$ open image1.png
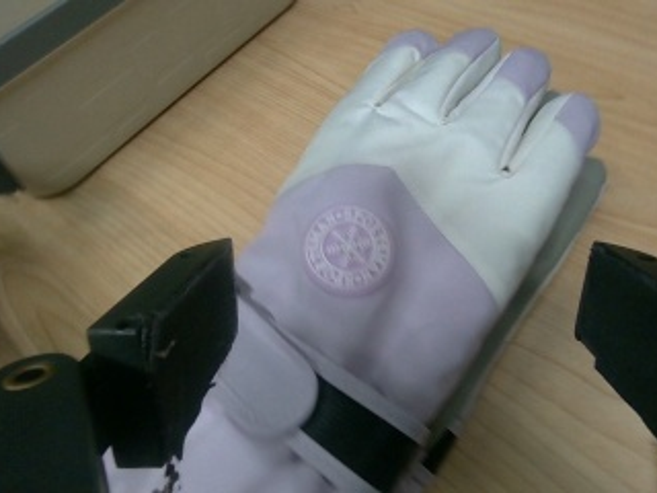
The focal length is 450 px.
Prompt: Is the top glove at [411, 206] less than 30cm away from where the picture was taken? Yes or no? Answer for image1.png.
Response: yes

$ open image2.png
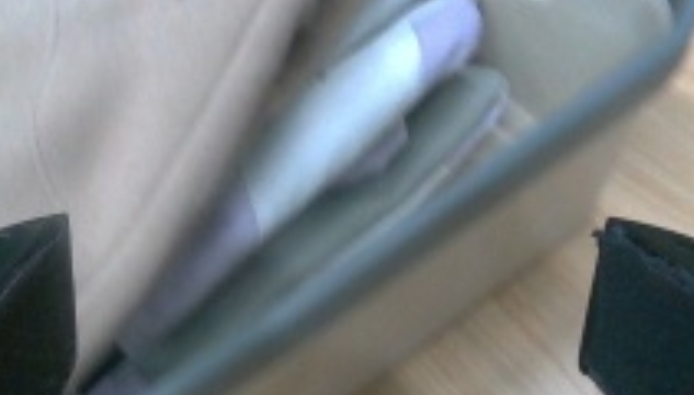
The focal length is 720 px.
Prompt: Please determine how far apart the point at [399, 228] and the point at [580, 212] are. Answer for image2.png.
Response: 10.5cm

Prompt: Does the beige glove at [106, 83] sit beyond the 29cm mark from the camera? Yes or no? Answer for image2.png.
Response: no

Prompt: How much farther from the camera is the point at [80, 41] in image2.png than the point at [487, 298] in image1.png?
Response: 4.3cm

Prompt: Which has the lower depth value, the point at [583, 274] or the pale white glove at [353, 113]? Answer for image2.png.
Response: the pale white glove at [353, 113]

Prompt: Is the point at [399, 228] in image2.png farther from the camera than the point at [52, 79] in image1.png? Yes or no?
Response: no

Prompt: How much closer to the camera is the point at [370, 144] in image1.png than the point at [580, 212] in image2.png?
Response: 7.6cm

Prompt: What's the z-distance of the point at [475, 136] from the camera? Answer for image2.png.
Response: 24.3cm

